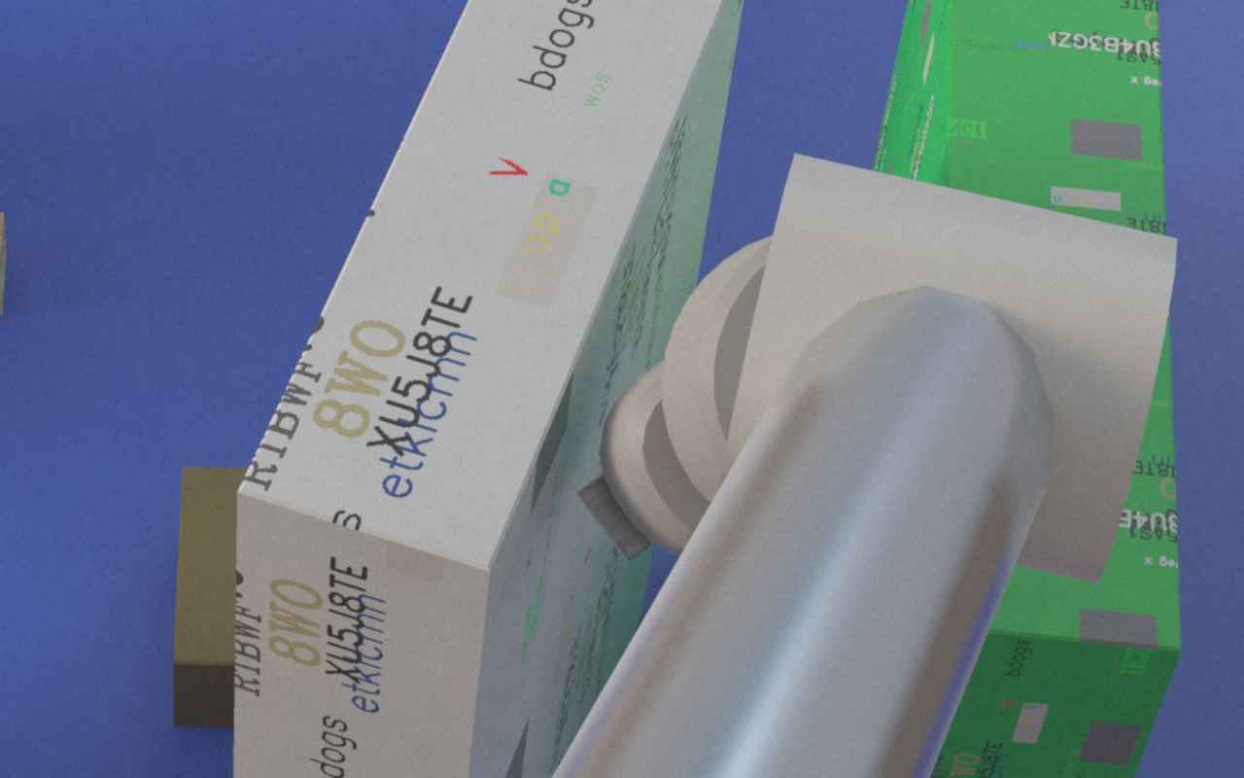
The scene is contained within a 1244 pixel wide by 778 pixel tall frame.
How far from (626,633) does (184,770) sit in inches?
5.42

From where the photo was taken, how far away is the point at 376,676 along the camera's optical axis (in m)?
0.874

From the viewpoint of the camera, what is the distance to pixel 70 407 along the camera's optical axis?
1219 millimetres

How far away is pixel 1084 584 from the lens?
3.198 ft

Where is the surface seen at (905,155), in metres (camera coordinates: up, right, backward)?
(0.071, 0.086, -1.170)

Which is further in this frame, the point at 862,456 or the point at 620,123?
the point at 620,123

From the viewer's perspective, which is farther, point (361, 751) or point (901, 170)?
point (901, 170)

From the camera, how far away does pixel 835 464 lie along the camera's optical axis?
0.623 m

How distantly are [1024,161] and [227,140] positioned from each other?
33.6cm

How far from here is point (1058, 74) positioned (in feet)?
3.535

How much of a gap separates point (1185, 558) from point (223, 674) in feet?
1.016

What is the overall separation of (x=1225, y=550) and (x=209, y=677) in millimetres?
327

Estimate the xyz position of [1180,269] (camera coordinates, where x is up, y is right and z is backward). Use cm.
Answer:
(4.0, 18.6, -129.3)

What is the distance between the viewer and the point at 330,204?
4.191 ft

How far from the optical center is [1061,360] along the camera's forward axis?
0.688 m

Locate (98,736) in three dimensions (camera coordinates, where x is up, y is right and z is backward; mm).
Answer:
(-103, -155, -1149)

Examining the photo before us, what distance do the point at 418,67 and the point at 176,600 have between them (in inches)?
10.04

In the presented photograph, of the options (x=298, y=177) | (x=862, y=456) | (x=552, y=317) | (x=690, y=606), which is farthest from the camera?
(x=298, y=177)

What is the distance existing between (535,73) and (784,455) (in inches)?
11.69

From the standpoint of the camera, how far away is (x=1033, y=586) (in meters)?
0.973

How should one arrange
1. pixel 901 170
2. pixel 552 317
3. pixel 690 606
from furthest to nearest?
pixel 901 170, pixel 552 317, pixel 690 606

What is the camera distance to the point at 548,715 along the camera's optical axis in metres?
1.021

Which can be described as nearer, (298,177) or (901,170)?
(901,170)
